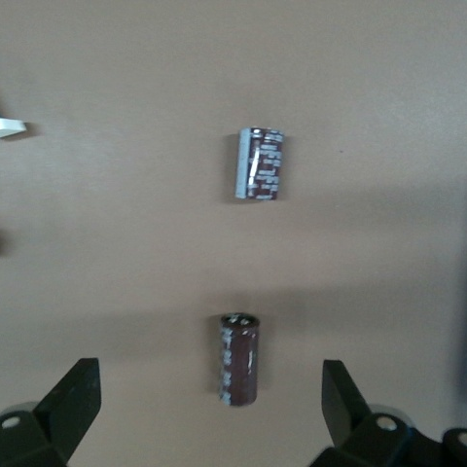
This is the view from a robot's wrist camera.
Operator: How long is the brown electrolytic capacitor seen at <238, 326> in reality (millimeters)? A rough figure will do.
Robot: 65mm.
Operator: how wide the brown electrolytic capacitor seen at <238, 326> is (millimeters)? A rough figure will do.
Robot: 24mm.
